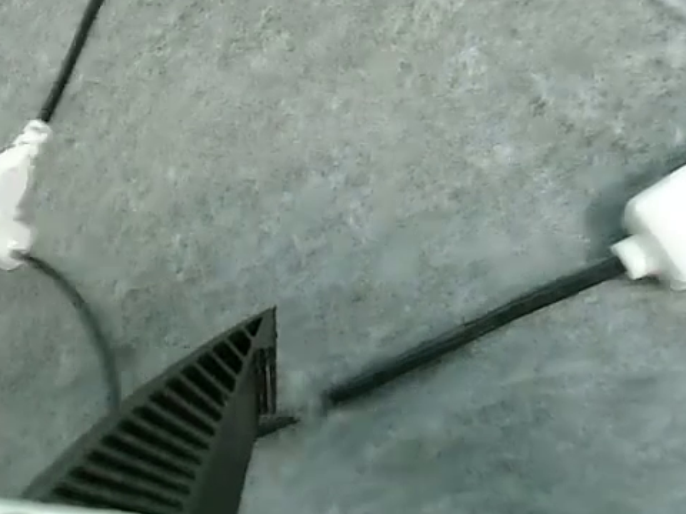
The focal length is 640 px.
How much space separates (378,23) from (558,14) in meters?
0.06

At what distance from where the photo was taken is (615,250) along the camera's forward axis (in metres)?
0.19

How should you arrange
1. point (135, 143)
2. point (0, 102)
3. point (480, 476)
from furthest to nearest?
point (0, 102) → point (135, 143) → point (480, 476)

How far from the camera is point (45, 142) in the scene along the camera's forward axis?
25.1cm

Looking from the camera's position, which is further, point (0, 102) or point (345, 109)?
point (0, 102)

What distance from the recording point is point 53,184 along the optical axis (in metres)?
0.24

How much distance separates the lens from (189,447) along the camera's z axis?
0.10 m

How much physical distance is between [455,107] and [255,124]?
0.07m

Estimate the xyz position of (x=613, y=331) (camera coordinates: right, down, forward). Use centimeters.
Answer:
(7.7, 2.1, 19.0)

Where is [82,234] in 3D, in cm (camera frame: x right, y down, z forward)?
(-9.8, -0.8, 23.7)

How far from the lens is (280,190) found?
0.734ft

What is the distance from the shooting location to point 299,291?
213 millimetres

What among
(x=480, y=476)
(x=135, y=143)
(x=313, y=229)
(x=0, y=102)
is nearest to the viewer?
(x=480, y=476)

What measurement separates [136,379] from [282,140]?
97 mm

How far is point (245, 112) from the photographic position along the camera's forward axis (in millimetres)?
235

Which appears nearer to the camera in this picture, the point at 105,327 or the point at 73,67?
the point at 105,327

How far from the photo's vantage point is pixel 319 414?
0.20m

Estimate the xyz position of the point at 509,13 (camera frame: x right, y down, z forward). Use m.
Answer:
(0.057, -0.083, 0.222)

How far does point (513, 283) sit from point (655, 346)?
4.1 centimetres

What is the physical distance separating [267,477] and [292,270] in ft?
0.21

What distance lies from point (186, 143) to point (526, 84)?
0.12 m

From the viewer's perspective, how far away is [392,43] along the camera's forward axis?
0.752 feet

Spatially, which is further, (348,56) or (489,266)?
(348,56)
